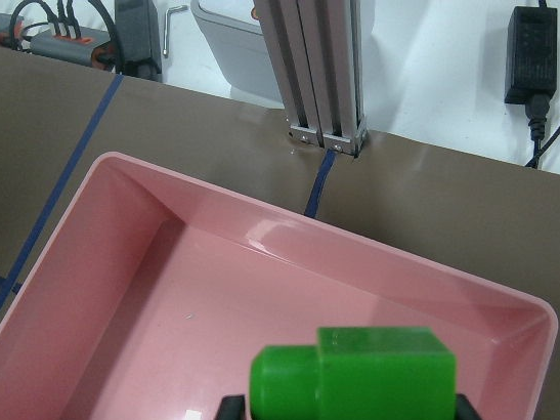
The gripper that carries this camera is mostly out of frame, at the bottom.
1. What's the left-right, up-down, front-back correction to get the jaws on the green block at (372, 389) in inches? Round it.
0 inches right, 1 inch up, 1 inch back
